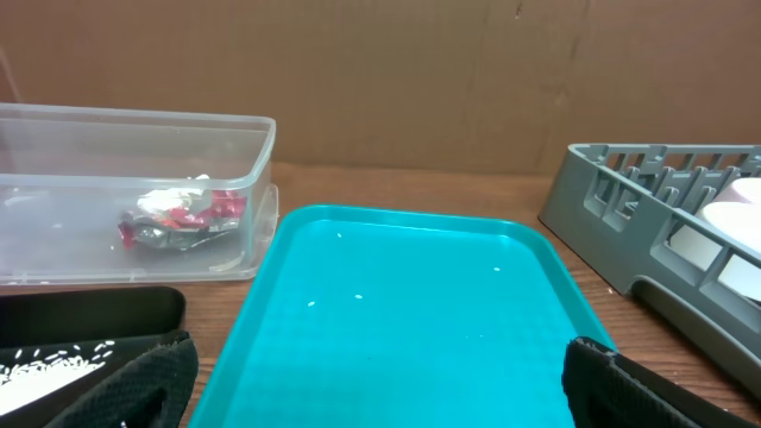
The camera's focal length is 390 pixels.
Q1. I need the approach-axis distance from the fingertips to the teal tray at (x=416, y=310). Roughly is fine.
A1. It's 8in.

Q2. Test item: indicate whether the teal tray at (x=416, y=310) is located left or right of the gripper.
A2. For the teal tray at (x=416, y=310), it's right.

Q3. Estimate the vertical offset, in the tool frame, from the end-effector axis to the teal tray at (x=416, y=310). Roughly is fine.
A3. It's 6in down in the gripper's frame.

